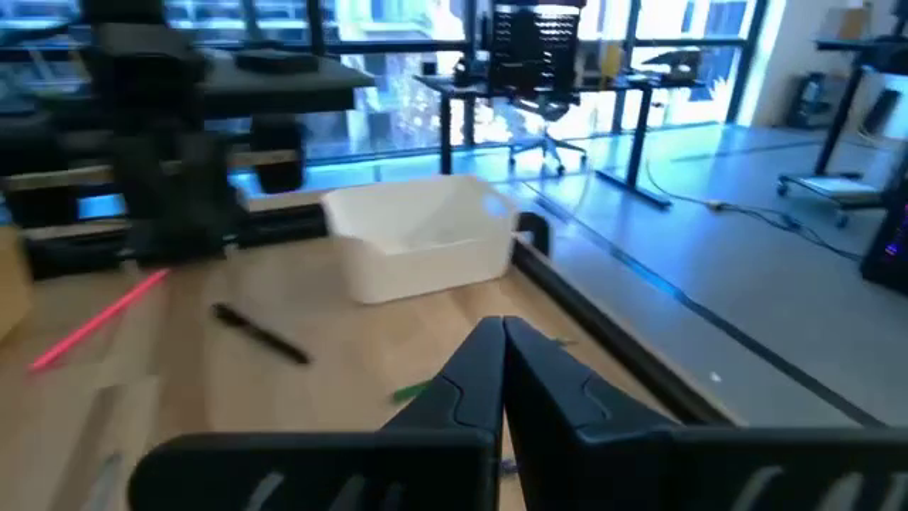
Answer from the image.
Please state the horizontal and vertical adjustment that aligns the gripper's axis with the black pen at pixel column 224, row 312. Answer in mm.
left by 243 millimeters / down by 153 millimeters

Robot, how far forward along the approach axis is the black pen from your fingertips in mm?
302 millimeters

